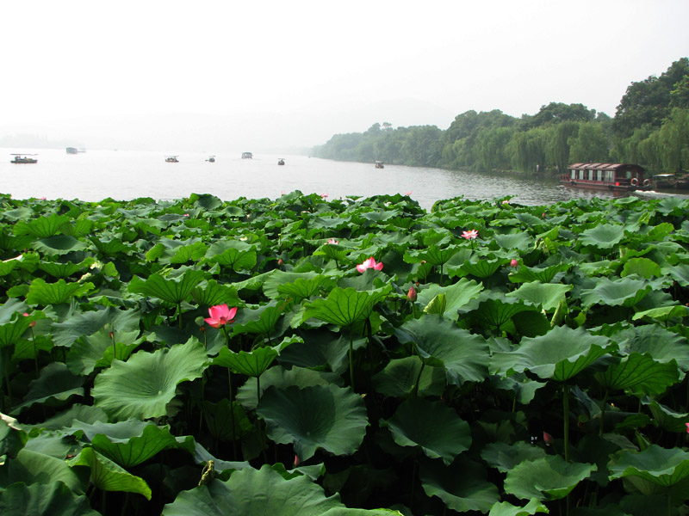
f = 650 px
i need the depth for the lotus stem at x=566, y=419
around 101.6 inches
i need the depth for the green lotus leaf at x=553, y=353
around 111.2 inches
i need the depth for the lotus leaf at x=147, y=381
around 108.1 inches
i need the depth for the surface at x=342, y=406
around 104.3 inches
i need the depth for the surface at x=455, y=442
around 103.2 inches
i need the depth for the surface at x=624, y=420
around 109.3 inches
